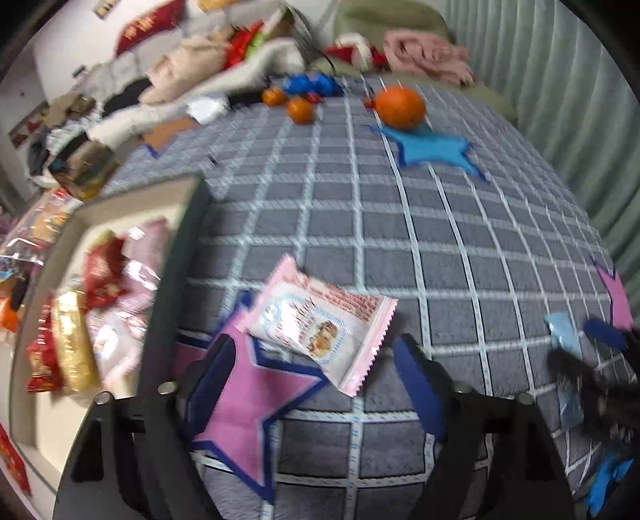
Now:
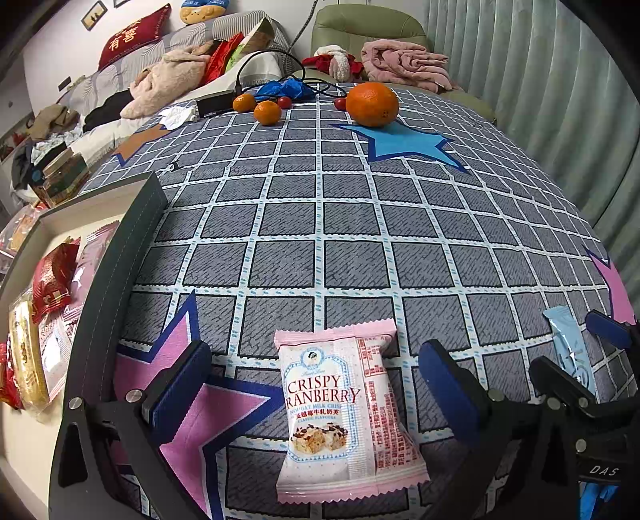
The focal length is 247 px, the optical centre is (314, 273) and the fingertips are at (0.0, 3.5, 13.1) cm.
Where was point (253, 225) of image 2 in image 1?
[300, 229]
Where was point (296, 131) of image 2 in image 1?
[330, 131]
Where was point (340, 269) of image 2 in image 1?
[376, 272]
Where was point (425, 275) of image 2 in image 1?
[446, 280]
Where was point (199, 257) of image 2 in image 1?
[251, 257]
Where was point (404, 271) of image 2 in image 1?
[428, 275]
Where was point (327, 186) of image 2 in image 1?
[362, 190]
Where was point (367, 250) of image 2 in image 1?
[399, 256]
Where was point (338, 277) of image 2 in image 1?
[375, 279]
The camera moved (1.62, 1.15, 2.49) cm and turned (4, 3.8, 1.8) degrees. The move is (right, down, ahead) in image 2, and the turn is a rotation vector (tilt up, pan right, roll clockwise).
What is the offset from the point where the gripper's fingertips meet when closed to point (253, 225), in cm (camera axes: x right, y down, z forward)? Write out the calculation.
Same point in image 1: (300, 229)
Lens distortion: small
Without the rotation = (300, 229) rotated by (-4, -3.8, -1.8) degrees = (283, 247)
Shift in x = 283 - 253 = 30 px
Pixels from centre = 283 - 314 = -31 px
Depth = (focal length × move right - pixels from centre × move ahead) / shift = (247 × 1.62 - (-31) × 2.49) / 30 = (400.14 - (-77.19)) / 30 = 477.33 / 30 = 15.9 cm
Right of the camera ≈ -4.1 cm
Down from the camera ≈ -3.2 cm
Offset = (right, down, depth) - fingertips = (-4.1, -3.2, 15.9) - (0.0, 3.5, 13.1) = (-4.1, -6.7, 2.8) cm
Between the fingers? no
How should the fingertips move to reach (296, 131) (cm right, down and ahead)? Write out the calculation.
Same point in image 1: (330, 131)
Lens distortion: significant, but it mostly cancels in the depth
Without the rotation = (330, 131) rotated by (-4, -3.8, -1.8) degrees = (309, 153)
Shift in y = 153 - 131 = 22 px
Pixels from centre = 153 - 273 = -120 px
Depth = (focal length × move down - pixels from centre × move ahead) / shift = (247 × 1.15 - (-120) × 2.49) / 22 = (284.05 - (-298.8)) / 22 = 582.85 / 22 = 26.5 cm
Right of the camera ≈ -2.2 cm
Down from the camera ≈ -17.2 cm
Offset = (right, down, depth) - fingertips = (-2.2, -17.2, 26.5) - (0.0, 3.5, 13.1) = (-2.2, -20.7, 13.4) cm
Between the fingers? no
